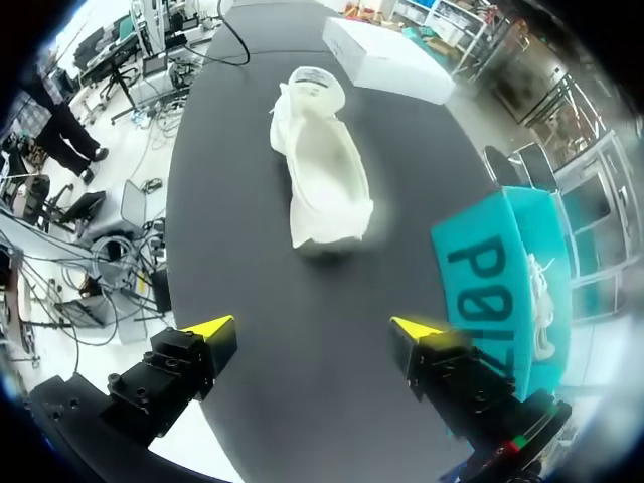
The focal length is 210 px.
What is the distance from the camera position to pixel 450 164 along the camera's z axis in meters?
0.367

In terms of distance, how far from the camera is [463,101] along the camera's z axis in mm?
1927

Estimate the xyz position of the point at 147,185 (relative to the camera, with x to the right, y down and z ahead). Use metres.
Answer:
(-1.069, -0.374, 1.006)

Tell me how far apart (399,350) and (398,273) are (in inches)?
8.40

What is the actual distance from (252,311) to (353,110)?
405 millimetres

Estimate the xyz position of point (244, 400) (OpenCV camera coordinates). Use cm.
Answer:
(-9.4, 20.7, 21.3)

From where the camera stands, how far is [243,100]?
33.8 cm

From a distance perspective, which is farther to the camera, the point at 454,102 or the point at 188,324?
the point at 454,102

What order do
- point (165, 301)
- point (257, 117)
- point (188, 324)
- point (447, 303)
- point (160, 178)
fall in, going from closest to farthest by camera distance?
point (188, 324) → point (447, 303) → point (257, 117) → point (165, 301) → point (160, 178)

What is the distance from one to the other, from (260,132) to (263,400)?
1.341ft

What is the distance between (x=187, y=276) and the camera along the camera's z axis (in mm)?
245

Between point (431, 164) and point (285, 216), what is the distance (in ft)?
0.996

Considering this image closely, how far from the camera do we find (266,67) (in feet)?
1.257

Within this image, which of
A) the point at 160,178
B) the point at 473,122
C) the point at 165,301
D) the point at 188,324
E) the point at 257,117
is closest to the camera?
the point at 188,324

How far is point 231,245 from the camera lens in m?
0.264

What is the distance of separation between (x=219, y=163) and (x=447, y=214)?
0.395 meters

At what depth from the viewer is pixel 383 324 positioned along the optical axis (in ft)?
0.864

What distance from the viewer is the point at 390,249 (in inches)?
11.51

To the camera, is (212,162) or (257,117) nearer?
(212,162)

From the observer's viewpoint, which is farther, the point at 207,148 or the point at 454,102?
the point at 454,102

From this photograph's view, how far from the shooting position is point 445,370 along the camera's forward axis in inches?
2.13

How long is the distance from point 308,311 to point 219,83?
1.693ft

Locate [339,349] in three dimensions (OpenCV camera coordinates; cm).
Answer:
(3.1, 13.5, 24.8)
